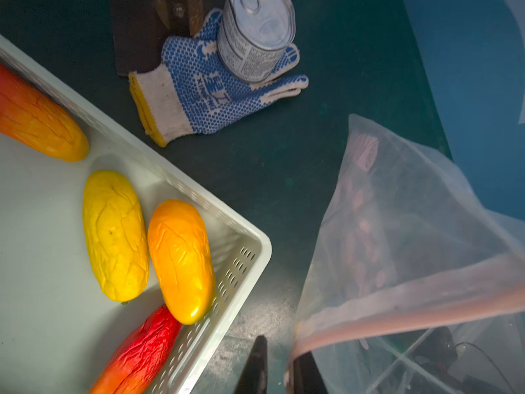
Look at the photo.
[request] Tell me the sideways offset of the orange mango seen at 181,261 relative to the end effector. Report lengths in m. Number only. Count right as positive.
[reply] -0.093
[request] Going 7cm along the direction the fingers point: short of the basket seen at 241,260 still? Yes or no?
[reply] Yes
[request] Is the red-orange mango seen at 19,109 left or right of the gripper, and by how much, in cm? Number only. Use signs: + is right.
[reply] -21.2
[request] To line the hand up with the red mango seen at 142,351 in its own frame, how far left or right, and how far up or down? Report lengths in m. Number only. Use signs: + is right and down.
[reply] (-0.128, 0.112)
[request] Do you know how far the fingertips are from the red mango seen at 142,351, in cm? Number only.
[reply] 18.3
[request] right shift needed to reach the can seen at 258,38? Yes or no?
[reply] No
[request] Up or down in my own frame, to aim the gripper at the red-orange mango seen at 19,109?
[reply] up
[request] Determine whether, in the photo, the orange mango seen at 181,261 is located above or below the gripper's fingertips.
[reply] Above
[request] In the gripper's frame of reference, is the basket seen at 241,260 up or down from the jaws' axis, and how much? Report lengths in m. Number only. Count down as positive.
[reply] 0.066
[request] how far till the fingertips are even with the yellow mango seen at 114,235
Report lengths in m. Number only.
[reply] 0.108
